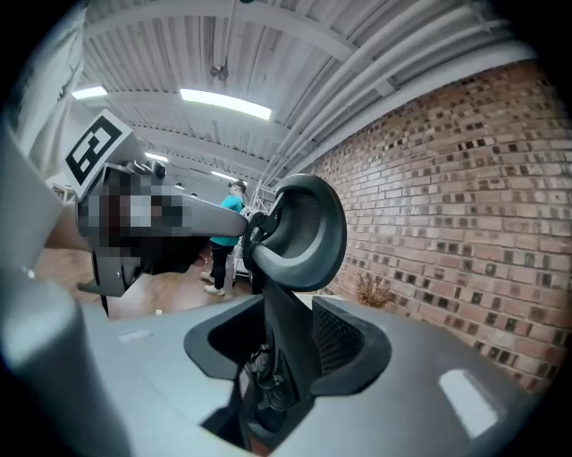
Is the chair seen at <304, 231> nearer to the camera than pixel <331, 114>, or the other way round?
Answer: The chair seen at <304, 231>.
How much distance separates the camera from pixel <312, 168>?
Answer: Approx. 200.4 cm.
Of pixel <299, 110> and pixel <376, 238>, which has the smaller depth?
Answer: Pixel <376, 238>.
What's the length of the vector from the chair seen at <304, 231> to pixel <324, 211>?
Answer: Approx. 5.7 cm.
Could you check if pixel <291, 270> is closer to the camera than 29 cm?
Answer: Yes.
